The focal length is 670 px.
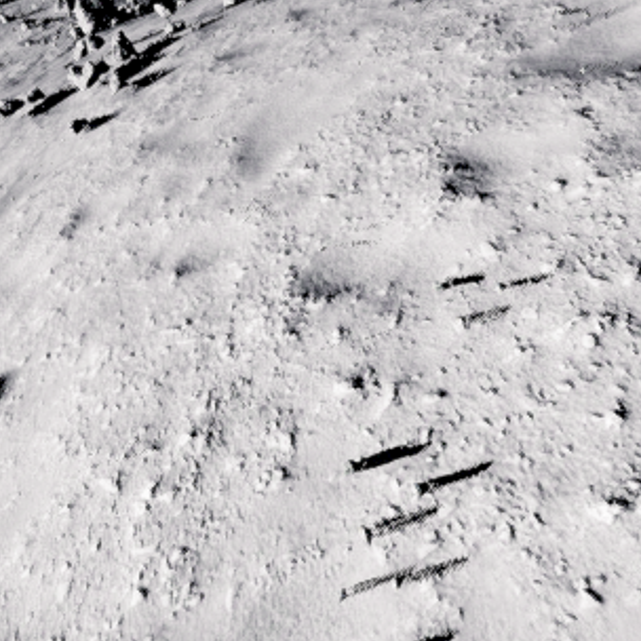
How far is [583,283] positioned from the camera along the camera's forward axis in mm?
2783

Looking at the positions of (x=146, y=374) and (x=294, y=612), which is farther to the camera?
(x=146, y=374)

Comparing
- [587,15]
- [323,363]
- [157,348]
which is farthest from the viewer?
[587,15]

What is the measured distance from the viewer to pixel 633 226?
2.90m

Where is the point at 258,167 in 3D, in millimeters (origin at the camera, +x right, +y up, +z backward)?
(-469, 1207, -5408)

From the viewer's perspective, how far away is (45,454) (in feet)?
13.3

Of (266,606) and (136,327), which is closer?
(266,606)

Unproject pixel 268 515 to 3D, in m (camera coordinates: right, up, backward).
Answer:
(-0.20, -0.80, -2.79)

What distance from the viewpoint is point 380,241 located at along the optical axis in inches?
149

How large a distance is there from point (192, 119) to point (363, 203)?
10.6 feet

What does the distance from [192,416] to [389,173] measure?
1.93 metres

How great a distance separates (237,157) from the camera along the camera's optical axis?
5.78 metres

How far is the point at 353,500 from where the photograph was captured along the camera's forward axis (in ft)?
8.57

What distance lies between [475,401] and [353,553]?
0.74 m

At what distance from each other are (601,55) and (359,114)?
1.78 metres

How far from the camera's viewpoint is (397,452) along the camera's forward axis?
2659 mm

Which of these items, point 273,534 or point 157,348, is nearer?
point 273,534

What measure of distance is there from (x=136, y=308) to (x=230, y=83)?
371cm

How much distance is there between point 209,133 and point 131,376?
10.4 ft

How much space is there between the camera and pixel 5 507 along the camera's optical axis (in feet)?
12.7

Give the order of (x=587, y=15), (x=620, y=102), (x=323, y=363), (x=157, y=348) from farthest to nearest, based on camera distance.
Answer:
1. (x=587, y=15)
2. (x=157, y=348)
3. (x=620, y=102)
4. (x=323, y=363)

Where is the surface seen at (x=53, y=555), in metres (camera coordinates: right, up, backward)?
(-1.26, -1.13, -3.35)

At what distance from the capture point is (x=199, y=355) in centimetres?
393
